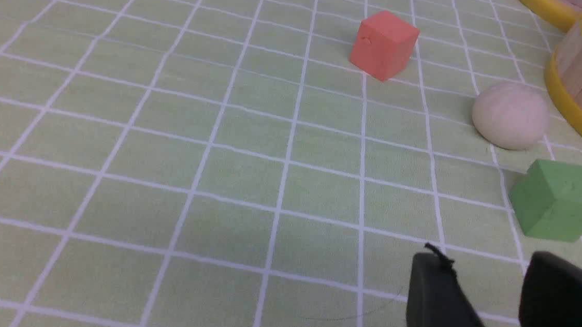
[INFO] camera-nearest of the point at x=105, y=18 and the point at x=175, y=271: point at x=175, y=271
[INFO] camera-nearest of the point at x=267, y=189 and the point at x=534, y=88: point at x=267, y=189
[INFO] the point at x=22, y=191 observed depth (cm): 24
[INFO] the point at x=9, y=186 z-depth (cm): 24
[INFO] distance from the point at x=267, y=189 to the point at x=534, y=88 (cm): 29
[INFO] the point at x=3, y=220 range from camera (cm): 23
